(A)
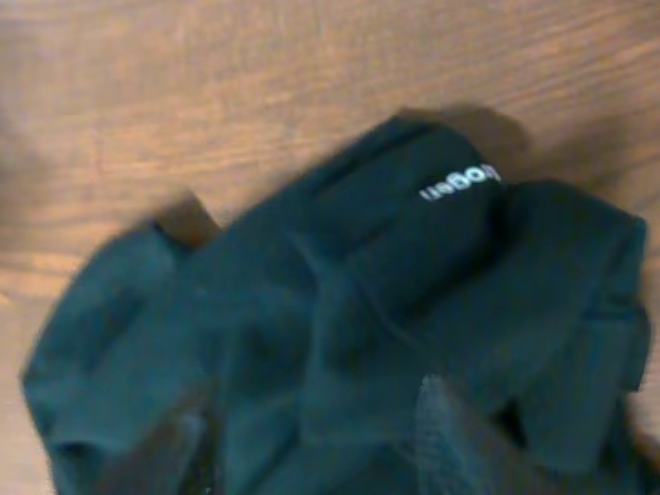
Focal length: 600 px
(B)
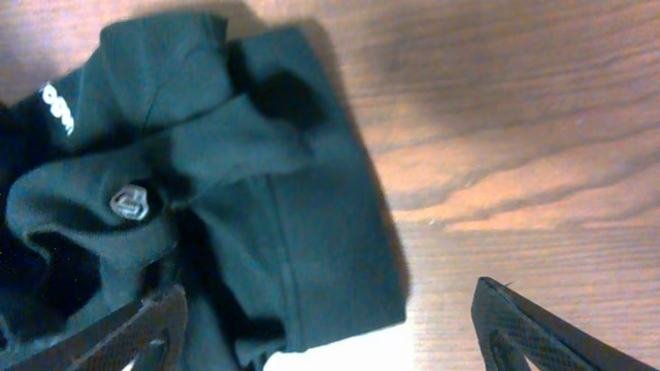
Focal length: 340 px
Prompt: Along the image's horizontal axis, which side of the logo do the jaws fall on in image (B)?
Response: right

